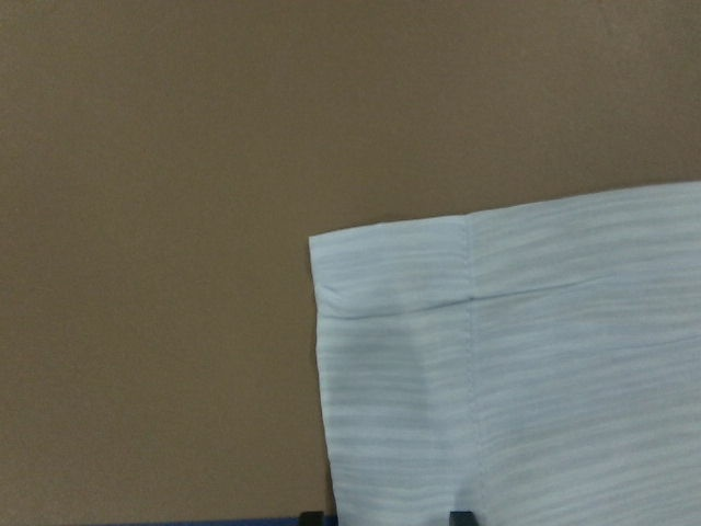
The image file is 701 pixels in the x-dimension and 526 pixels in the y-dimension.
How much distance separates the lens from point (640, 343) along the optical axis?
0.552 feet

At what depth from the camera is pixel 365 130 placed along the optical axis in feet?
0.535

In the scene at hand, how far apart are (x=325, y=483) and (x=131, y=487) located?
61mm

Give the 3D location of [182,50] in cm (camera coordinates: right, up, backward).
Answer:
(-5.3, 6.7, -16.0)

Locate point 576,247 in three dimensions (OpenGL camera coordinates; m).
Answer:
(0.074, 0.006, -0.167)

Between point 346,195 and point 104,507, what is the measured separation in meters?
0.124

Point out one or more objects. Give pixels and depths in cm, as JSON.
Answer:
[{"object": "cuff", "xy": [438, 362], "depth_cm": 16.4}]

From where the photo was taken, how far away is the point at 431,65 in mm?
164

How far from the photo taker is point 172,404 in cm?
16.0

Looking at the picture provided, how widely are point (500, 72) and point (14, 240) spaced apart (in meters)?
0.162

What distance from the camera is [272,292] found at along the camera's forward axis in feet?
0.531

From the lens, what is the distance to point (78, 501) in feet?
0.521

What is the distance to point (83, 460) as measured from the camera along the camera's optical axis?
159 millimetres

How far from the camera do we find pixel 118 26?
15.8 cm

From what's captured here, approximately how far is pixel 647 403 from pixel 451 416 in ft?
0.217
